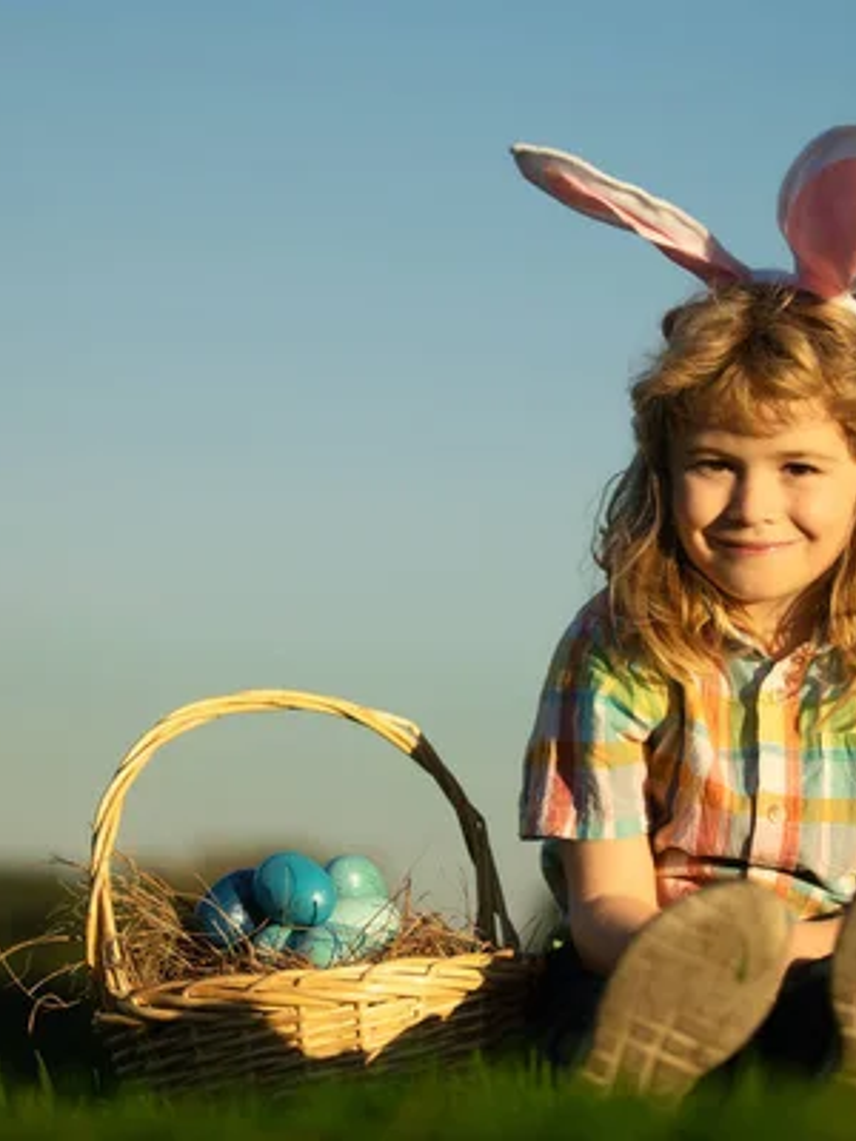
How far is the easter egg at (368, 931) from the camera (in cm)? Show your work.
Endpoints: (326, 925), (400, 925)
True size ≈ 15.9 cm
Apparent size = 400 - 326 = 74 px
Focal length ≈ 2010 px
Distance from the camera = focal length · true size / apparent size = 2010 · 15.9 / 74 = 431.9 cm
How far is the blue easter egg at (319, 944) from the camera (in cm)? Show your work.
Endpoints: (290, 947), (348, 947)
True size ≈ 12.1 cm
Apparent size = 348 - 290 = 58 px
Distance from the camera = focal length · true size / apparent size = 2010 · 12.1 / 58 = 419.3 cm
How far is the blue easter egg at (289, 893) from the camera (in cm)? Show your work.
Endpoints: (252, 889), (336, 889)
True size ≈ 17.7 cm
Apparent size = 336 - 252 = 84 px
Distance from the camera = focal length · true size / apparent size = 2010 · 17.7 / 84 = 423.5 cm
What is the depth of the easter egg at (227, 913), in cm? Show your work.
Endpoints: (228, 872), (228, 948)
True size ≈ 16.3 cm
Apparent size = 948 - 872 = 76 px
Distance from the camera = focal length · true size / apparent size = 2010 · 16.3 / 76 = 431.1 cm
